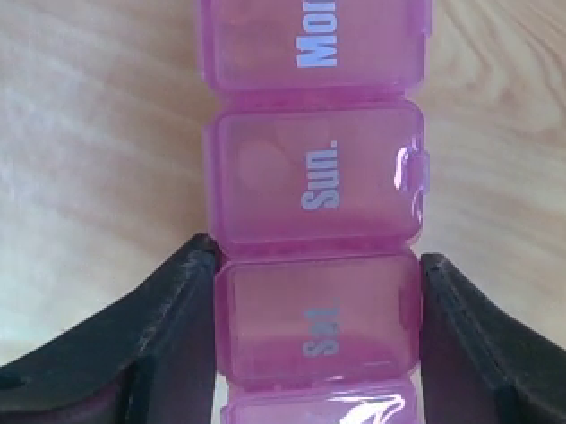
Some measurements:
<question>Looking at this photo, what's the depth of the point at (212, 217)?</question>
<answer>13.5 cm.</answer>
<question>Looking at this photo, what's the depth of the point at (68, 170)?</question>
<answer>17.2 cm.</answer>
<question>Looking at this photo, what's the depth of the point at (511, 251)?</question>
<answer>19.6 cm.</answer>
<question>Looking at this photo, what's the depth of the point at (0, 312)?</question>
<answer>18.0 cm.</answer>
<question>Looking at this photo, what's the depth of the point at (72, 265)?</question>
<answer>17.9 cm.</answer>
